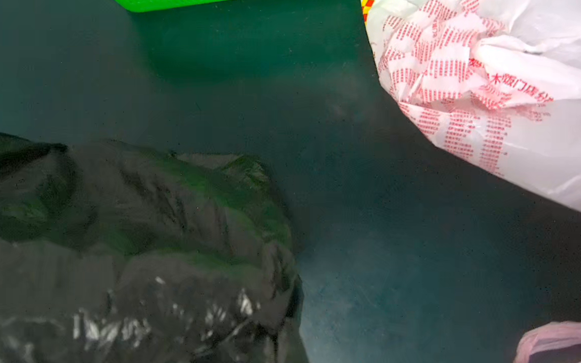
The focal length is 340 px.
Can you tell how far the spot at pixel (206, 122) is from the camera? About 354 mm from the camera.
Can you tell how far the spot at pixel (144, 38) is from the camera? About 386 mm from the camera.
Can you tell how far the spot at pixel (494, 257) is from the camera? About 305 mm from the camera.
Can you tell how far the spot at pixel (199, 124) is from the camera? About 354 mm from the camera.
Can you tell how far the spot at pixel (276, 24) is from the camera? About 375 mm from the camera.
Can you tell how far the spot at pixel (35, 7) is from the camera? About 412 mm from the camera.
